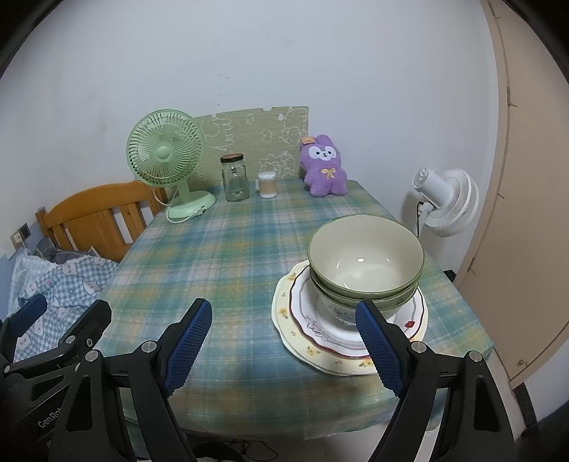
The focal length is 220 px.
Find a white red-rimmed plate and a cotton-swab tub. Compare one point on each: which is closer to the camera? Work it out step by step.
White red-rimmed plate: pixel (305, 321), depth ~ 24.1 cm
Cotton-swab tub: pixel (267, 185), depth ~ 64.5 cm
Depths: 24.1 < 64.5
Closer to the camera: white red-rimmed plate
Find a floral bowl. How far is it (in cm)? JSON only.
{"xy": [332, 309], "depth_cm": 21.2}
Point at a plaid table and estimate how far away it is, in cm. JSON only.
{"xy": [221, 256], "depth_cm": 43.4}
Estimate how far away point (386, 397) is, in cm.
18.7
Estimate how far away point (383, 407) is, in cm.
17.7
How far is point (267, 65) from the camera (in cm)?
53.7
